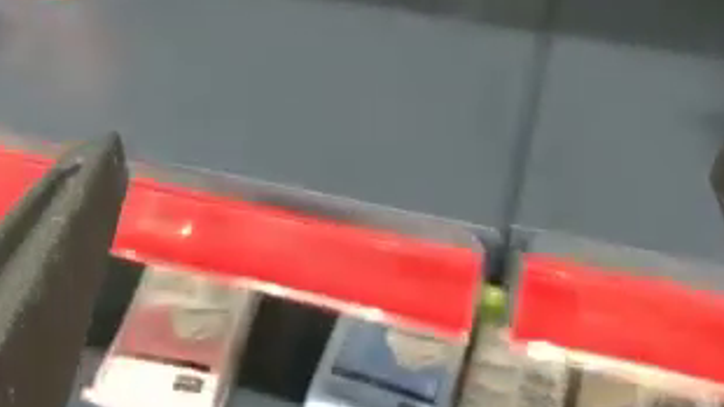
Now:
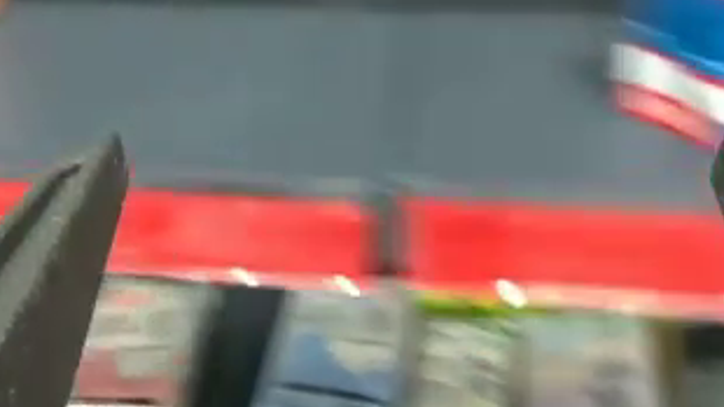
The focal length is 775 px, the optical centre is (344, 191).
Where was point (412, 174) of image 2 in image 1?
[525, 223]
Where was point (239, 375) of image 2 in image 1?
[300, 354]
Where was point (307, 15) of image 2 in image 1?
[423, 20]
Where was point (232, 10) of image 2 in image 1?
[345, 4]
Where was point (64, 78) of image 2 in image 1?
[167, 60]
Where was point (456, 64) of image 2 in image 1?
[580, 99]
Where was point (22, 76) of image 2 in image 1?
[124, 52]
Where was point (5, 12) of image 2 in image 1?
out of view
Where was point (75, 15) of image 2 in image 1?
out of view
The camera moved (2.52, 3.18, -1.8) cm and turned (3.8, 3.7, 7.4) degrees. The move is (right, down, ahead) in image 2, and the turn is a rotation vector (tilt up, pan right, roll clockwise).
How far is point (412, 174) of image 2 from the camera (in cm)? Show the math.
In image 1: (525, 223)
Lens distortion: small
Corrected for the turn = (525, 223) rotated by (-3.8, -3.7, -7.4) degrees = (480, 254)
Shift in y = 254 - 174 = 80 px
Pixels from centre = 254 - 191 = 63 px
Depth = (focal length × move down - pixels from centre × move ahead) / shift = (775 × 3.18 - 63 × (-1.8)) / 80 = (2464.5 - (-113.4)) / 80 = 2577.9 / 80 = 32.2 cm
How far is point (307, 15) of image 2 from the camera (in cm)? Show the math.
In image 1: (423, 20)
Lens distortion: small
Corrected for the turn = (423, 20) rotated by (-3.8, -3.7, -7.4) degrees = (353, 68)
Shift in y = 68 - 15 = 53 px
Pixels from centre = 68 - 191 = -123 px
Depth = (focal length × move down - pixels from centre × move ahead) / shift = (775 × 3.18 - (-123) × (-1.8)) / 53 = (2464.5 - 221.4) / 53 = 2243.1 / 53 = 42.3 cm
